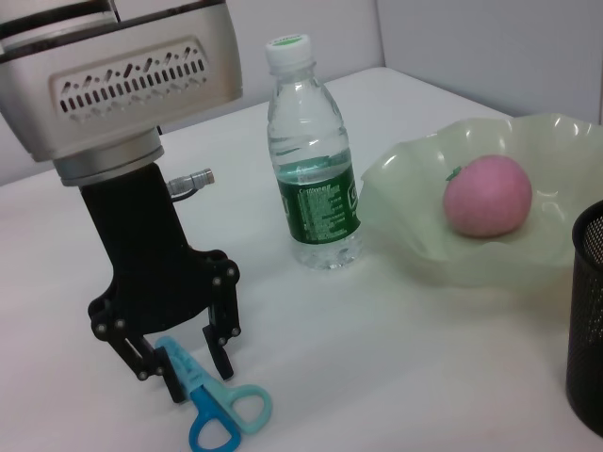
Can the hand, opened 4 in, get around the bottle? Answer yes or no.
Yes
I want to know how far the pink peach is from the camera. (Unit: inches)
16.6 in
Report the longest visible dimension of the bottle. (Unit: inches)
7.0 in
Checking: how far is the pink peach seen at column 487, row 195 from the bottle seen at column 313, row 160? (Unit: inches)
5.2 in
